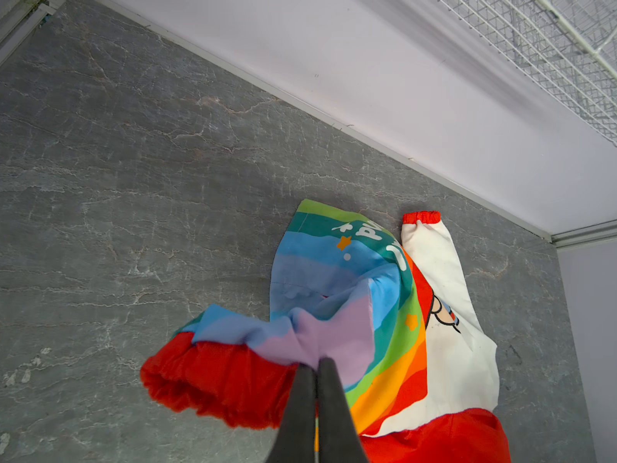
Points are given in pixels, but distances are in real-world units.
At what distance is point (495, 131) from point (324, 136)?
314 millimetres

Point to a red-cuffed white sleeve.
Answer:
[433, 256]

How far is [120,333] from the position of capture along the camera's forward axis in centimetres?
27.7

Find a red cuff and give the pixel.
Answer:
[216,380]

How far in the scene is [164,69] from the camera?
38.0cm

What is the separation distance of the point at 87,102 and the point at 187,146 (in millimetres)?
122

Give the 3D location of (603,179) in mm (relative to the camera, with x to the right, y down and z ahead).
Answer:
(606, -100, 525)

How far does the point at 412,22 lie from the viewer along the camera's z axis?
35.2 centimetres

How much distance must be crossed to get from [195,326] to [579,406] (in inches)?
32.25

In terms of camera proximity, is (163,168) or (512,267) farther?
(512,267)

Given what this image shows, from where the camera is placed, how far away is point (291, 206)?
1.310 ft

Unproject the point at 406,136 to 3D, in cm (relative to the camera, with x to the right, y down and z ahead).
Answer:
(19.6, -17.8, 51.5)

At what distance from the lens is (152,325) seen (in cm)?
29.0

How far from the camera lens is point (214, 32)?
40.7cm

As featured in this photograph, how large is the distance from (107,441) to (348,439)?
0.310 meters

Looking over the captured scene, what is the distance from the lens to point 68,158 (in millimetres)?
302

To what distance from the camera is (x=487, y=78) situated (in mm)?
399

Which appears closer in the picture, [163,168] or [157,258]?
[157,258]

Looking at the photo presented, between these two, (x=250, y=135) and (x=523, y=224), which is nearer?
(x=250, y=135)
